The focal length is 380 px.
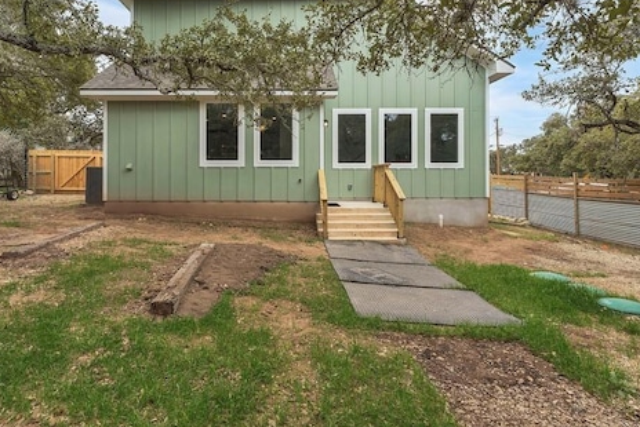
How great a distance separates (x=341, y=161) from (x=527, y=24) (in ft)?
22.1

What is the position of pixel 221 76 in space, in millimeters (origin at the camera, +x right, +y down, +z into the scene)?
(-1549, -2140, 5592)

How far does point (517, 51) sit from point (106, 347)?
18.4 feet

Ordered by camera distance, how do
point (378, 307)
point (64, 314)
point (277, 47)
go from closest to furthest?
point (64, 314) < point (378, 307) < point (277, 47)

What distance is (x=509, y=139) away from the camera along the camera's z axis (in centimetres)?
4129

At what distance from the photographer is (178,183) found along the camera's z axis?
9605 millimetres

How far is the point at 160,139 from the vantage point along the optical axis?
31.0 ft

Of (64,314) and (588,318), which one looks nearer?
(64,314)

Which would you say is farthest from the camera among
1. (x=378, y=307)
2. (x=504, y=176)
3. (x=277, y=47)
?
(x=504, y=176)

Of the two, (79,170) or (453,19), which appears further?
(79,170)

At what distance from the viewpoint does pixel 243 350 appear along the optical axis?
3.30 m

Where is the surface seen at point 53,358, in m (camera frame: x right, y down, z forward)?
(-2.19, 1.19, 2.99)

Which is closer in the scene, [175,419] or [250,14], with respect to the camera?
[175,419]

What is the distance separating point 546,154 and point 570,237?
21.0m

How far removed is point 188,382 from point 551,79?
11.2 meters

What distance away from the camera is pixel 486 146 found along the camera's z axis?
1061 cm

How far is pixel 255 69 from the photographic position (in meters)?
5.61

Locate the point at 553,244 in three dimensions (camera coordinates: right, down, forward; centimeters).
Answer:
(561, 71, 970)

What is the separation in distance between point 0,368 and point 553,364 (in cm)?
462

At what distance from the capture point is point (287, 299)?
462 centimetres

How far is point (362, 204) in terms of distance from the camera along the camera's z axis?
386 inches

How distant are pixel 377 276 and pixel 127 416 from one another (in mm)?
4138

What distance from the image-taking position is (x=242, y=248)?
21.4ft
